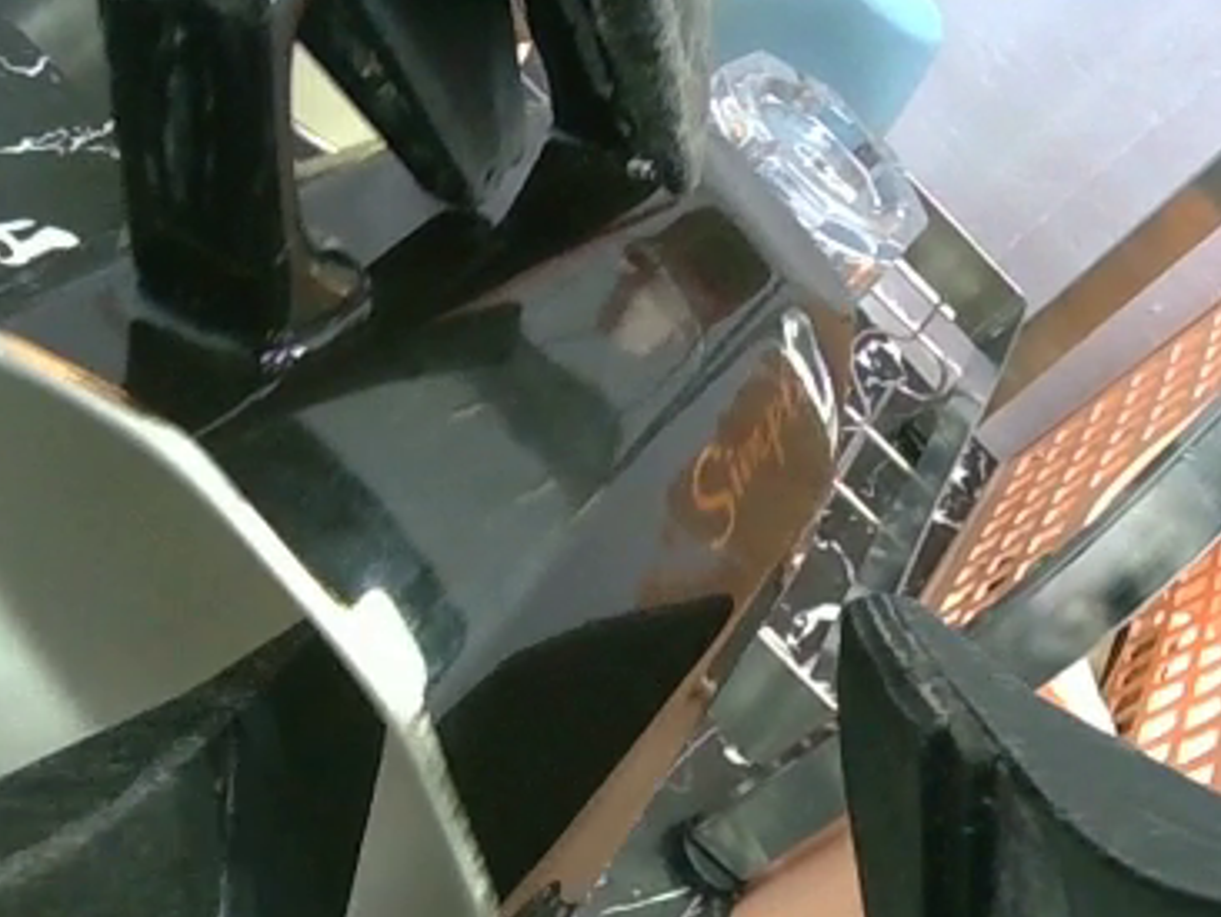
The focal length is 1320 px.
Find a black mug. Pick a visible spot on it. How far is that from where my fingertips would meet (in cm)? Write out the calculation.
Where the fingertips would meet: pixel (611, 617), depth ≈ 14.9 cm
Black mug: pixel (505, 441), depth ≈ 11.2 cm
Forward = object depth - fingertip depth = 11.2 - 14.9 = -3.7 cm
Right of the fingertips ≈ -0.7 cm
Down from the fingertips ≈ -1.9 cm
Total distance = √(forward² + right² + down²) = √((-3.7)² + (-0.7)² + (-1.9)²) = 4.2 cm
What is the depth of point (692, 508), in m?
0.13
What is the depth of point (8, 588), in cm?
13.2
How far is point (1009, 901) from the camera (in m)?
0.08
